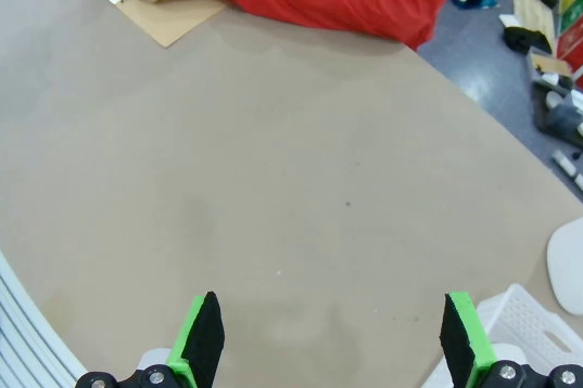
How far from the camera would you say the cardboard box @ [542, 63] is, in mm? 1809 millimeters
